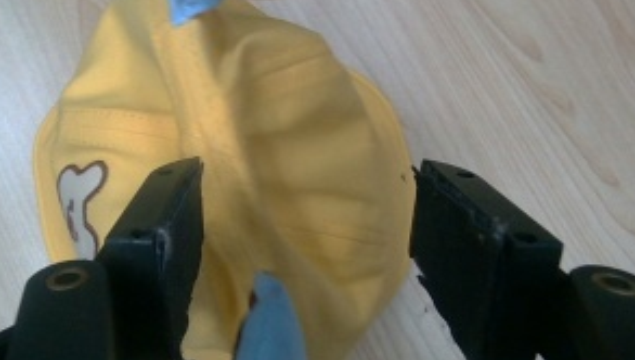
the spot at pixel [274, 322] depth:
10.9 centimetres
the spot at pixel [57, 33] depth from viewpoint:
24.5 centimetres
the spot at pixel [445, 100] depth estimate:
28.1 centimetres
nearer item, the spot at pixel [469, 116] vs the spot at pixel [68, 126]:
The spot at pixel [68, 126]
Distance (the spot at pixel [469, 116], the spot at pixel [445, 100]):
1.6 centimetres
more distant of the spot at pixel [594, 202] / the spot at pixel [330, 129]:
The spot at pixel [594, 202]
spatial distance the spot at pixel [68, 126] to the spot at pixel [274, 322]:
11.6 centimetres
